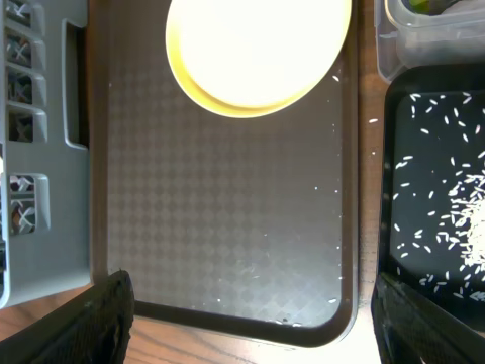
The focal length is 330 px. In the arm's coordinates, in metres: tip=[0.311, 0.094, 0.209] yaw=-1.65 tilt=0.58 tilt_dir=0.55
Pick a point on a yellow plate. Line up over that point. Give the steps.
Yellow plate: pixel (229, 110)
Where the gripper would land: (336, 227)
Offset right in the image ≈ -0.101 m
Offset up in the image ≈ 0.110 m
Image right, in the arm's axes = (cos(yaw), sin(yaw)) = (cos(-1.65), sin(-1.65)) = (-0.079, -0.997)
Image up, in the arm's axes = (-sin(yaw), cos(yaw)) = (0.997, -0.079)
Move = offset right × image right + offset up × image up = -0.101 × (-0.079, -0.997) + 0.110 × (0.997, -0.079) = (0.118, 0.092) m
New position = tip + move = (0.311, 0.094) + (0.118, 0.092) = (0.429, 0.186) m
Distance to move = √(0.118² + 0.092²) = 0.150 m
Lined up before the move (within 0.02 m)? 0.150 ≥ 0.02, so no
